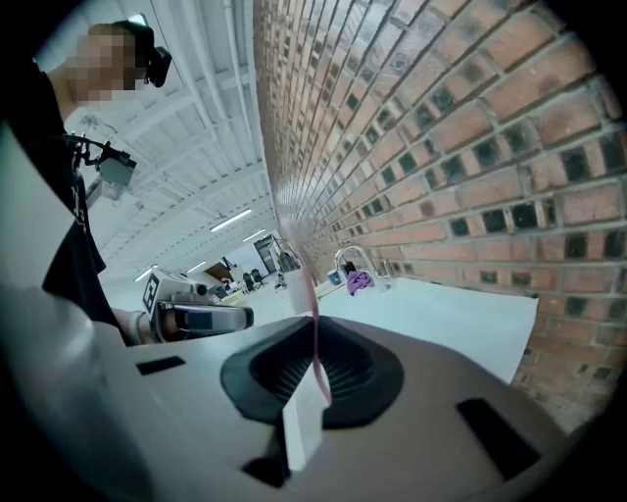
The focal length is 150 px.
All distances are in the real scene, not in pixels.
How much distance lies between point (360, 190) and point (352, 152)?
0.464ft

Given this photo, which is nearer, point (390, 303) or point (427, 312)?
point (427, 312)

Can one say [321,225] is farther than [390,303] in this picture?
Yes

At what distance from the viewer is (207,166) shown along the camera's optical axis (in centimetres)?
192.2

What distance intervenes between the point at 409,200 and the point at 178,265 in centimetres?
670.7

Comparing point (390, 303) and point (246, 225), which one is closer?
point (390, 303)

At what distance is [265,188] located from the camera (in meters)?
3.916

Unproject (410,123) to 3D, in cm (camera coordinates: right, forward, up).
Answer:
(20.5, 23.0, 26.8)

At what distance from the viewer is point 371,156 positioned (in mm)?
387

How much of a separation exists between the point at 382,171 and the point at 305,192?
2.624 ft

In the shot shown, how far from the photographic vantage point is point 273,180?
7.143 feet

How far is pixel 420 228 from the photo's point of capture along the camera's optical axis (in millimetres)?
360

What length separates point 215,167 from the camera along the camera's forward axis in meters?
2.055

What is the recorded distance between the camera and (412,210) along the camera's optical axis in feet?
1.169

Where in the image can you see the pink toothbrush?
[316,363]

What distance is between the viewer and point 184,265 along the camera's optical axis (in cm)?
438.6

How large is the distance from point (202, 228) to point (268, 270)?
264.6cm

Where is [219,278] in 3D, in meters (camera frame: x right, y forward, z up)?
(-3.645, 4.956, -1.221)
